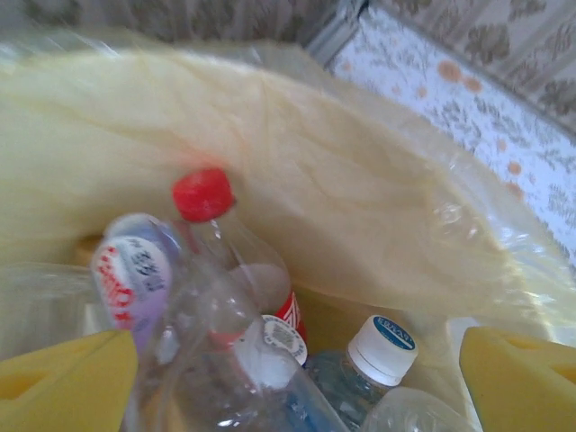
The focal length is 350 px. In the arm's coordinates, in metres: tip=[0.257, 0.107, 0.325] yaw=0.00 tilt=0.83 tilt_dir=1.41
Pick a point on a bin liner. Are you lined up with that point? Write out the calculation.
Bin liner: pixel (315, 180)
Spot straight below the gripper: (271, 346)
Gap right in the image ≈ 0.018 m
Gap up in the image ≈ 0.073 m
Image right, in the arm's axes = (cos(yaw), sin(yaw)) = (cos(0.00), sin(0.00)) = (1.000, 0.000)
Image up, in the arm's axes = (-sin(yaw), cos(yaw)) = (0.000, 1.000)
Move = gap right × image right + gap up × image up = 0.018 × (1.000, 0.000) + 0.073 × (0.000, 1.000) = (0.018, 0.073) m
New position = tip + move = (0.257, 0.107) + (0.018, 0.073) = (0.275, 0.180) m
Distance to move = √(0.018² + 0.073²) = 0.075 m
Lined up (within 0.02 m)? 0.075 ≥ 0.02, so no
